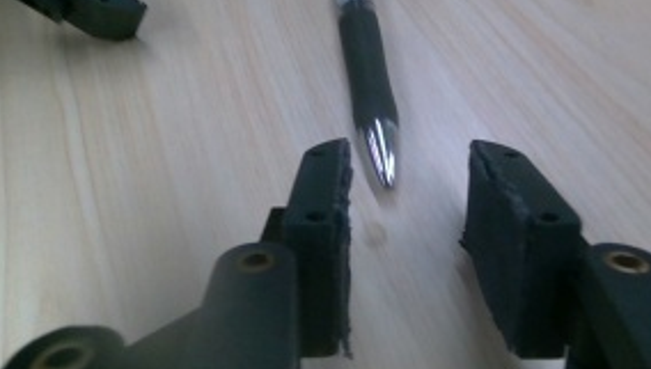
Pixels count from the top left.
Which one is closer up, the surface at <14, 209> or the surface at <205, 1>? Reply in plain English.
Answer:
Of the surface at <14, 209> and the surface at <205, 1>, the lower depth value goes to the surface at <14, 209>.
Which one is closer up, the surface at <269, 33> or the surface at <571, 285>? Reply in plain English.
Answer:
Of the surface at <269, 33> and the surface at <571, 285>, the lower depth value goes to the surface at <571, 285>.
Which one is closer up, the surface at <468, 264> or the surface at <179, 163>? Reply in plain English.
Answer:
Of the surface at <468, 264> and the surface at <179, 163>, the lower depth value goes to the surface at <468, 264>.
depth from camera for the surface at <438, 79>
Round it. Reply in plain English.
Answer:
In this image, the depth of the surface at <438, 79> is roughly 14 centimetres.
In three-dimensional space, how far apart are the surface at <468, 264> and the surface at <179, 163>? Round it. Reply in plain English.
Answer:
Taking depth into account, the surface at <468, 264> and the surface at <179, 163> are 8 centimetres apart.
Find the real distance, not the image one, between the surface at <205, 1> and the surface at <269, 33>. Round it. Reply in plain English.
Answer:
Taking depth into account, the surface at <205, 1> and the surface at <269, 33> are 3 centimetres apart.
